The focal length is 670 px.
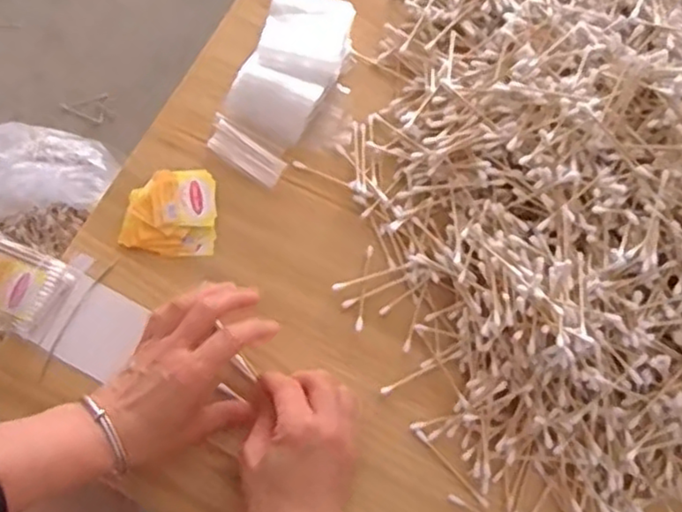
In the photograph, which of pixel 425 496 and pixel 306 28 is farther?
pixel 306 28

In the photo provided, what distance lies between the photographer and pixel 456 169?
1.700ft

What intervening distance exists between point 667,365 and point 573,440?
80 millimetres

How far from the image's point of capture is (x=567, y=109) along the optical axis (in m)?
0.49

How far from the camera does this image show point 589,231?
0.48 metres

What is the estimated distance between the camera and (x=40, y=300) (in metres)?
0.47

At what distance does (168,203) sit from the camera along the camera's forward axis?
1.651 feet

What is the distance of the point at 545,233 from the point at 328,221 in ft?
0.52

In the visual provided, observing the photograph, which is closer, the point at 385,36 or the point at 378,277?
the point at 378,277

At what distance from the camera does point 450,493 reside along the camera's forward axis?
1.531ft

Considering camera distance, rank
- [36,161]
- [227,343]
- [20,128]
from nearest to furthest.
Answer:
[227,343]
[36,161]
[20,128]

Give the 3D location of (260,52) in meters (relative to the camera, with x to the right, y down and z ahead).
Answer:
(-0.065, -0.162, 0.529)

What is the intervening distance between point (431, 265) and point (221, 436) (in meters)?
0.20

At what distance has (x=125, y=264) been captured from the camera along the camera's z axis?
49.7 centimetres

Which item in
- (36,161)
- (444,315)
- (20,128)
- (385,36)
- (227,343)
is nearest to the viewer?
(227,343)

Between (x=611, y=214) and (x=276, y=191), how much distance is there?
0.24 metres

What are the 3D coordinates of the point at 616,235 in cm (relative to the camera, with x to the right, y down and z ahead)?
(19.3, -1.5, 48.9)

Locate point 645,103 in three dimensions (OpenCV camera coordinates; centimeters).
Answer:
(22.3, -11.2, 51.2)

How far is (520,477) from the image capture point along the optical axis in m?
0.48

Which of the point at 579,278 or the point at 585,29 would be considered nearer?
the point at 579,278

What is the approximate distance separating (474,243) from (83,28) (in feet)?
3.09

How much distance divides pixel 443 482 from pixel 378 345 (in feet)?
0.34

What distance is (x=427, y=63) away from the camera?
21.89 inches
